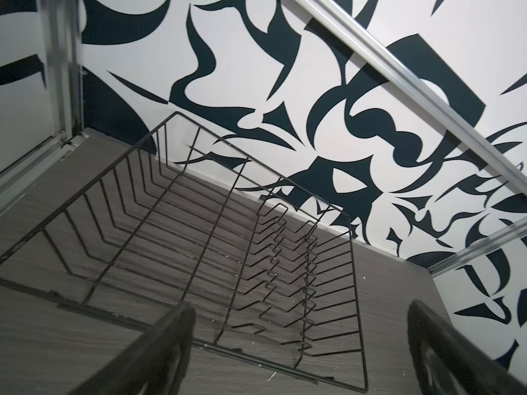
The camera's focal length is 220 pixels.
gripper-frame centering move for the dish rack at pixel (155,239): left by 24.9 centimetres, down by 16.0 centimetres
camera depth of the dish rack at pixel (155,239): 38.8 centimetres
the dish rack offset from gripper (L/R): left by 24.9 centimetres
